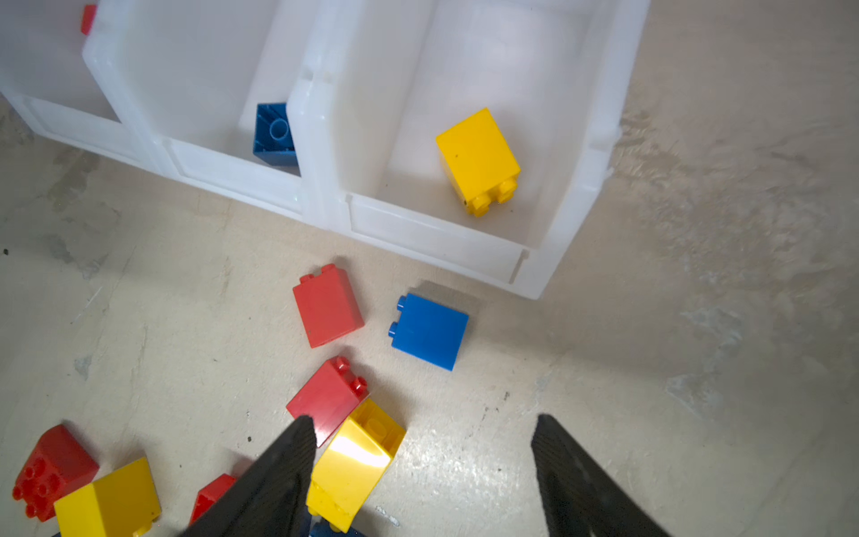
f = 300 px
### On the screen, to get to the blue lego at (x=427, y=332), which vertical direction does the yellow brick at (x=478, y=161) need to take?
Down

### Check this for me: is the blue lego at (x=427, y=332) wider than 8 centimetres? Answer yes or no.
No

### Based on the photo, is the yellow brick at (x=478, y=161) narrow enough to grip with fingers that open to 1.6 centimetres? Answer yes or no.
No

